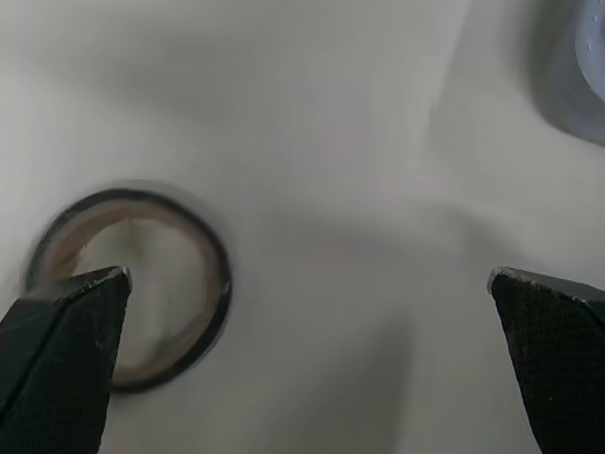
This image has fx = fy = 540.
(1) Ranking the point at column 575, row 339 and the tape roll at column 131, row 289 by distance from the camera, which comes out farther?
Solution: The tape roll at column 131, row 289
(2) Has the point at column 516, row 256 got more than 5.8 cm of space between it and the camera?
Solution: Yep
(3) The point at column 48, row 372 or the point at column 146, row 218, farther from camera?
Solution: The point at column 146, row 218
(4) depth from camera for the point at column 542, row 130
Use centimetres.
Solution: 12.6 cm
